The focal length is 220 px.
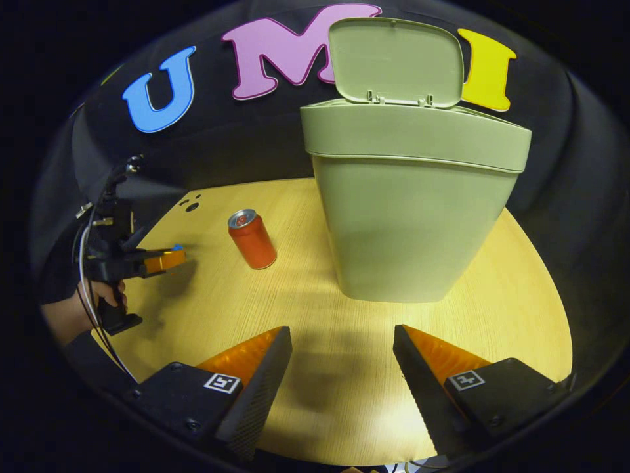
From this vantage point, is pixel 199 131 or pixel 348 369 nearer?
pixel 348 369

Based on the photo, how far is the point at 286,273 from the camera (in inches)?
14.84

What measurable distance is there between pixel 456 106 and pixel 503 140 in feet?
0.660

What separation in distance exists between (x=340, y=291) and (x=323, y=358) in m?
0.124

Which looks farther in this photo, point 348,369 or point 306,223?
point 306,223

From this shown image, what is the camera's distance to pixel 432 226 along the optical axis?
0.166 m

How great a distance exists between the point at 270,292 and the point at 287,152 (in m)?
0.426

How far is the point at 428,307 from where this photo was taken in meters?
0.263

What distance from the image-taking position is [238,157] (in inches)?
23.24

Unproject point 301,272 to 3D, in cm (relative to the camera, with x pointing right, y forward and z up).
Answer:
(-2.5, 37.3, -7.3)

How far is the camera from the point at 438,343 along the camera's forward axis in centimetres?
9.8

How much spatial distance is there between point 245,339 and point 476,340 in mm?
348

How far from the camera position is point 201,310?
0.340 m

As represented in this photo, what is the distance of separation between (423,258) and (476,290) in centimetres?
17.0

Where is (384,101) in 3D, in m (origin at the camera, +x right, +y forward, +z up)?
(0.091, 0.234, 0.222)

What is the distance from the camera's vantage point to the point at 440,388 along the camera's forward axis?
57 millimetres

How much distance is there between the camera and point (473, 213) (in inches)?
5.60

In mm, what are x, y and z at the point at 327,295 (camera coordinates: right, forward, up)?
(18, 324, -106)

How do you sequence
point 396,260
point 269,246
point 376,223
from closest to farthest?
point 376,223, point 396,260, point 269,246

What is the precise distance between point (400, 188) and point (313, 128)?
0.272 ft

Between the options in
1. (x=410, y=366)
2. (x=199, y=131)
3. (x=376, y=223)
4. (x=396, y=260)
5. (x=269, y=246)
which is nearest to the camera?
(x=410, y=366)

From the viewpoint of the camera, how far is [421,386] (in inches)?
2.84

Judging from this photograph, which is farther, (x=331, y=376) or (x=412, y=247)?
(x=331, y=376)
